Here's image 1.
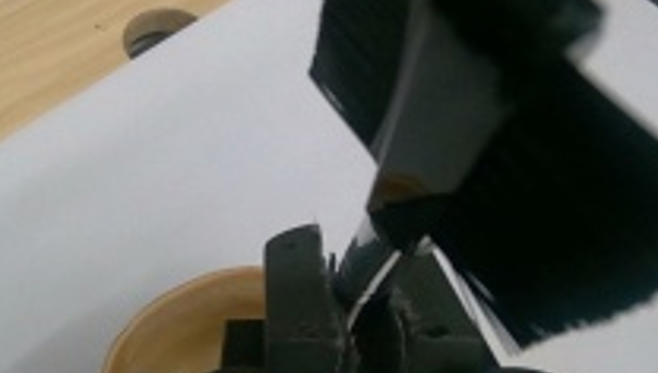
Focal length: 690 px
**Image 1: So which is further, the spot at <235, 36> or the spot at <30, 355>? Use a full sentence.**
Of the spot at <235, 36> and the spot at <30, 355>, the one with the larger depth is the spot at <235, 36>.

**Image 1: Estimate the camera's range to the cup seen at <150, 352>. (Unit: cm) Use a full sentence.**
The picture puts the cup seen at <150, 352> at a depth of 19.3cm.

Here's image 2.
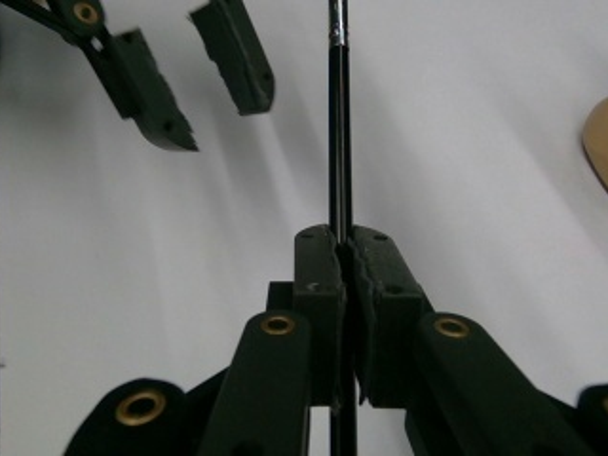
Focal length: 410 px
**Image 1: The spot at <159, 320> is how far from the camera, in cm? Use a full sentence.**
From where the picture was taken, the spot at <159, 320> is about 19.3cm away.

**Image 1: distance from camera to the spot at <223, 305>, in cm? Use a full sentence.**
The distance between the lens and the spot at <223, 305> is 20.5cm.

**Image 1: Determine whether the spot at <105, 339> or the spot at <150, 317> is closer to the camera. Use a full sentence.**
In the comparison between the spot at <105, 339> and the spot at <150, 317>, the closer to the camera is the spot at <150, 317>.

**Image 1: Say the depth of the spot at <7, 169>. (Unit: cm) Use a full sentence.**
The range from the camera to the spot at <7, 169> is 29.3cm.

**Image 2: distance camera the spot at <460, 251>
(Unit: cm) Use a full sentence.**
From the lens, the spot at <460, 251> is about 20.4cm away.

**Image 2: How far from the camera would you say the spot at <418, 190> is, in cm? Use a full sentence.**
The depth of the spot at <418, 190> is 22.0cm.

